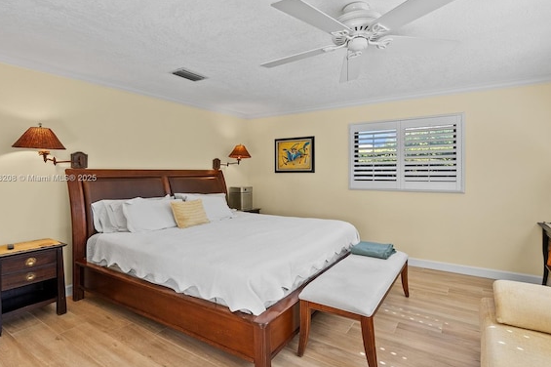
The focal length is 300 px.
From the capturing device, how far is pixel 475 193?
374cm

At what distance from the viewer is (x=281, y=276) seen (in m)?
2.22

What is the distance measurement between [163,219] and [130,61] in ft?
5.57

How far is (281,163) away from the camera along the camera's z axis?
17.8 ft

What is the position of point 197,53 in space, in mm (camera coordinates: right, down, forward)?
(-725, -1218, 2776)

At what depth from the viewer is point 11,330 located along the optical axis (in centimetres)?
266

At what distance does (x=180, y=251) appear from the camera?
2.49 meters

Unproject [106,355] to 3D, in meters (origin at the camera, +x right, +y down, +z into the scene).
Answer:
(-1.26, 1.29, 2.28)

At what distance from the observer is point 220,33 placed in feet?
7.79

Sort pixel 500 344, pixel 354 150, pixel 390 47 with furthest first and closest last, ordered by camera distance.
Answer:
1. pixel 354 150
2. pixel 390 47
3. pixel 500 344

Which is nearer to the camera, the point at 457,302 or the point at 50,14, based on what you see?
the point at 50,14

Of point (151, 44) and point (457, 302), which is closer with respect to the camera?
point (151, 44)

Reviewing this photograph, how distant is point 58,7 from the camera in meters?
2.01

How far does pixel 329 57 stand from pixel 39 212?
11.1 ft

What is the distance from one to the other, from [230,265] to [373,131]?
3.21 meters

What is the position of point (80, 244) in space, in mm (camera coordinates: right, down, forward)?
(-2094, 654, 3270)

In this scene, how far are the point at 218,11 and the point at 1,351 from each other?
303 centimetres

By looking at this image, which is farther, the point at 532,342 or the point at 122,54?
the point at 122,54

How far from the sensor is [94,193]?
343cm

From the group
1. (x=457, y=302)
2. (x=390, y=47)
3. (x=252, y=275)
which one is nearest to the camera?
(x=252, y=275)

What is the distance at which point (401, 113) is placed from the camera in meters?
4.20

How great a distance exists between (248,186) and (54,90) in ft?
10.8

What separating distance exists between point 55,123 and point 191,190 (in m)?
1.83
